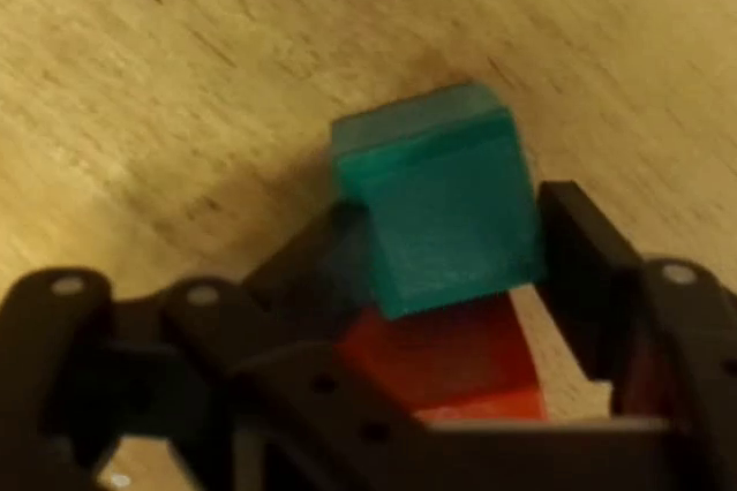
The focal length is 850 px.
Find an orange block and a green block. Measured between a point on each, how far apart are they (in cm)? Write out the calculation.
Orange block: at (461, 355), depth ≈ 15.9 cm
Green block: at (445, 209), depth ≈ 15.6 cm
Difference across the image ≈ 2.8 cm
Depth difference = 15.9 − 15.6 = 0.3 cm
Total distance = √(difference across the image² + depth difference²) = √(2.8² + 0.3²) = 2.8 cm
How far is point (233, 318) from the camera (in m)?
0.114
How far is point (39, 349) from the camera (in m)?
0.104
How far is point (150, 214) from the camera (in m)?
0.186
